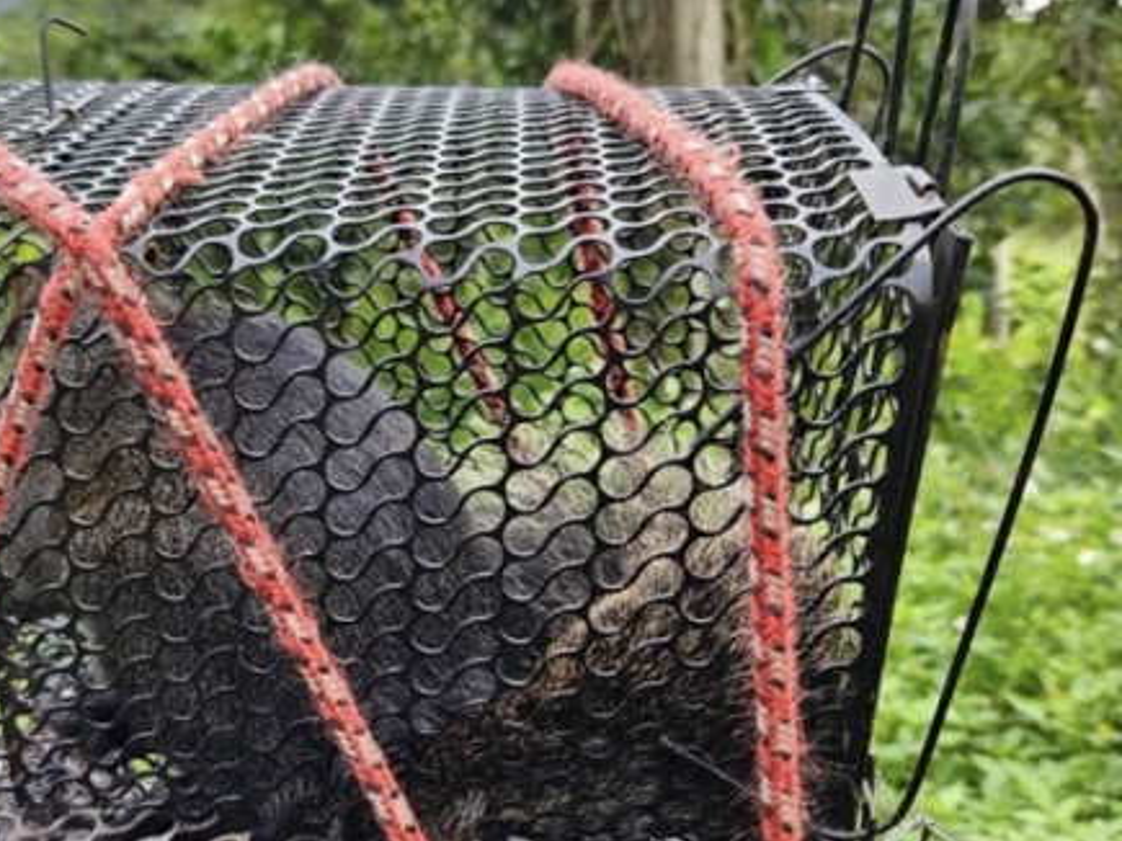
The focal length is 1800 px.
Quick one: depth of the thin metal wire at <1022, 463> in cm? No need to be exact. 40 centimetres
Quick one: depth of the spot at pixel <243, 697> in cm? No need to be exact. 45 centimetres
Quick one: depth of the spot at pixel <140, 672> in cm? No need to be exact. 46 centimetres
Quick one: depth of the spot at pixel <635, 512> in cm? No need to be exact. 43 centimetres
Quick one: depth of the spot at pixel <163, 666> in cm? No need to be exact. 45 centimetres
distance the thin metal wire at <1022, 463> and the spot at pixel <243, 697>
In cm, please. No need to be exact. 19 centimetres
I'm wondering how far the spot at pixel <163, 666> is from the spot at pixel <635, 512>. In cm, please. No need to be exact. 12 centimetres
